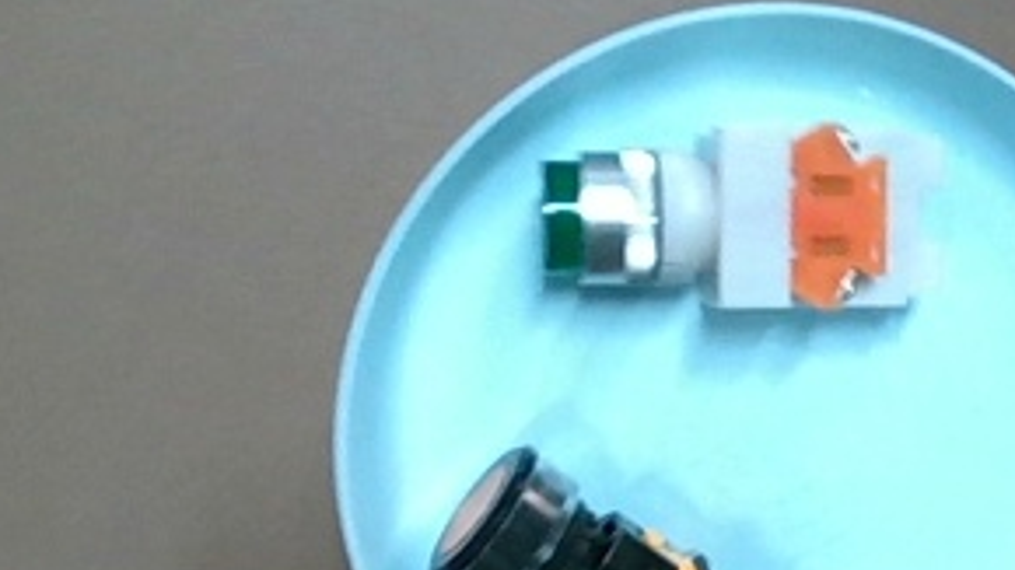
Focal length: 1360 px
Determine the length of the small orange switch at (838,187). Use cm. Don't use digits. four centimetres
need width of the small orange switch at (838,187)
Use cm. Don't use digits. two centimetres
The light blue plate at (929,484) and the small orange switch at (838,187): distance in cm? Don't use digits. eight centimetres
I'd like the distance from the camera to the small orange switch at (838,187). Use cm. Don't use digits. twenty-seven centimetres
